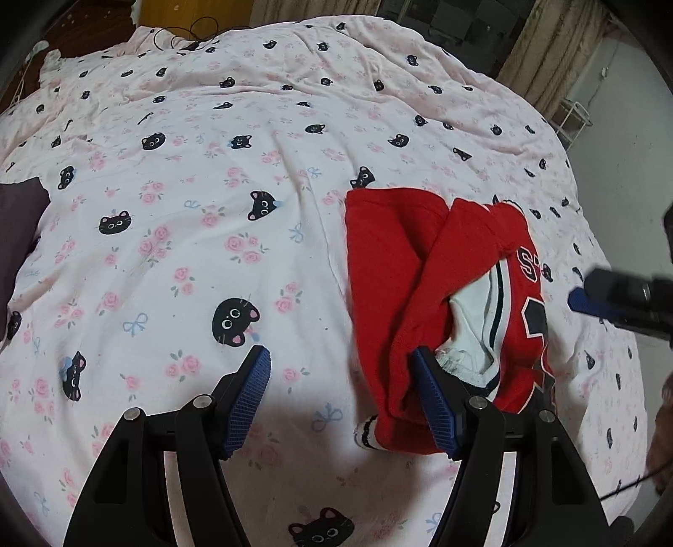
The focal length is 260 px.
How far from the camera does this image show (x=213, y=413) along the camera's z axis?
0.068 m

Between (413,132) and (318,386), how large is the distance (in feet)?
1.365

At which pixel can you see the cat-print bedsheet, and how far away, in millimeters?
(210,126), 271 millimeters

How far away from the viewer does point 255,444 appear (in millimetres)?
109

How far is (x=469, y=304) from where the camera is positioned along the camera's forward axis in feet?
0.492

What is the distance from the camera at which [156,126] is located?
251 millimetres

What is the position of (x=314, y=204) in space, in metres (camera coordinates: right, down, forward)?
(-0.020, -0.069, 0.215)

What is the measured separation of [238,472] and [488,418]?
0.115 meters

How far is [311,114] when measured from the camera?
1.105 feet

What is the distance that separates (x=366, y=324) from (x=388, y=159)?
0.239m

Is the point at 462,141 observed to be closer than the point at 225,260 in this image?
No

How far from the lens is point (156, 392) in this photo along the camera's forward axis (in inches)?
4.19

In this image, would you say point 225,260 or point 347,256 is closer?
point 225,260

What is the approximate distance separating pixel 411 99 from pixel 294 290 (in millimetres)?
520

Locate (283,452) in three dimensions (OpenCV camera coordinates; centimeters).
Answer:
(-2.8, 8.6, 11.0)

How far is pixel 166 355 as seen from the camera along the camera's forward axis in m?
0.120

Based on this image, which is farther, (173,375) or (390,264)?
(390,264)

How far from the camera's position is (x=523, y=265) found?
179mm

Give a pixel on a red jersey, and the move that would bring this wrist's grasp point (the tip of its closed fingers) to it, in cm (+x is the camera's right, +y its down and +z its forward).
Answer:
(395, 261), offset (3.9, -5.0, 4.1)
